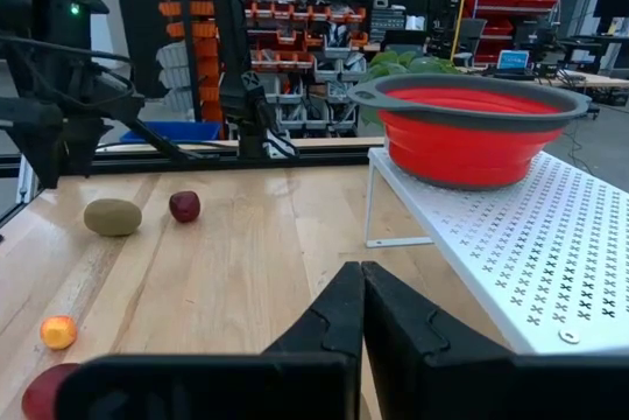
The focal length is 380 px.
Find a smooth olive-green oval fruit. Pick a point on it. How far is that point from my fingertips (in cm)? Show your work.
Where the fingertips would meet: at (357, 275), depth ≈ 10.9 cm
Smooth olive-green oval fruit: at (112, 214), depth ≈ 50.1 cm
Ahead = object depth - fingertip depth = 50.1 - 10.9 = 39.2 cm
Right of the fingertips ≈ -29.2 cm
Down from the fingertips ≈ -1.6 cm
Total distance = sqrt(ahead^2 + right^2 + down^2) = sqrt(39.2^2 + (-29.2)^2 + (-1.6)^2) = 48.9 cm
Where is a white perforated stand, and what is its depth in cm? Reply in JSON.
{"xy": [570, 257], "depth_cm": 26.1}
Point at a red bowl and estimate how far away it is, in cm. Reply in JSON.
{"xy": [472, 124], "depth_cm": 29.3}
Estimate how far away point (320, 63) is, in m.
2.299
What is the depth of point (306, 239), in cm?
52.9
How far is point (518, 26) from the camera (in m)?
4.832
